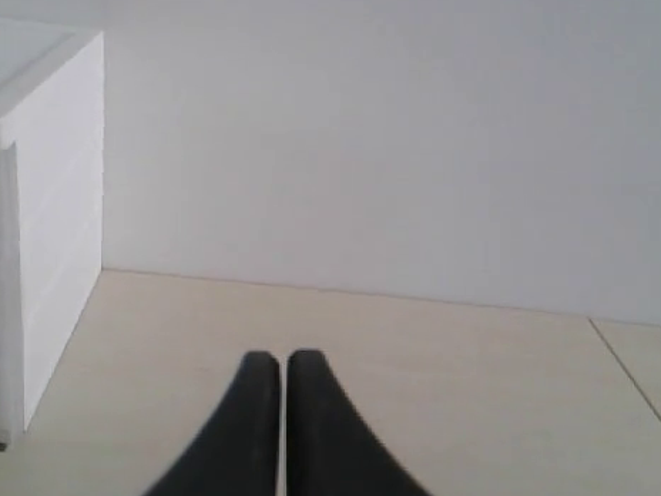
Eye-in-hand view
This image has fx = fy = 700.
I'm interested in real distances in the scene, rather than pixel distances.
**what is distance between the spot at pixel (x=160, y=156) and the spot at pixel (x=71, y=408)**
About 0.240 metres.

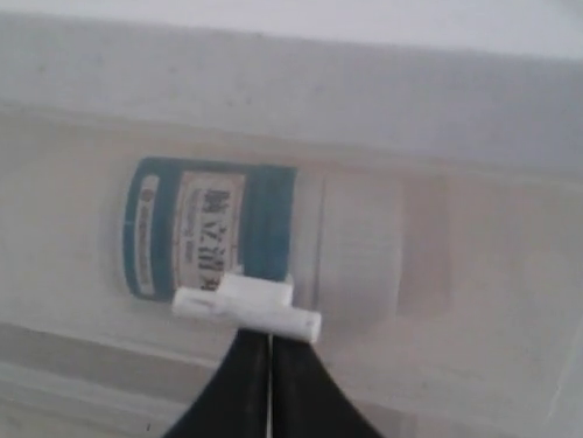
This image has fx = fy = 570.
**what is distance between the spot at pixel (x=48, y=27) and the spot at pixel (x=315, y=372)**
About 0.075 metres.

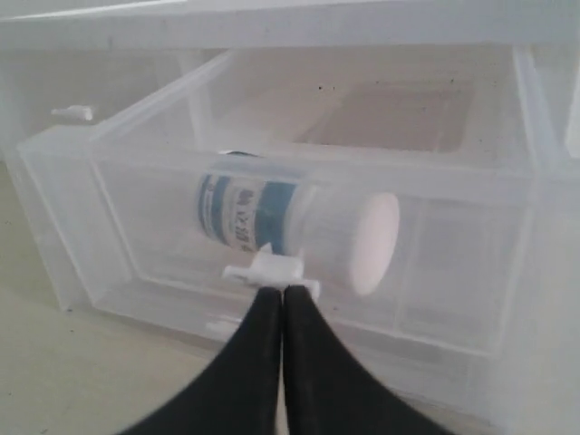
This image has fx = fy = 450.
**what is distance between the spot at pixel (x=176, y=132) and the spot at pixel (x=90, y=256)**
About 0.158 metres.

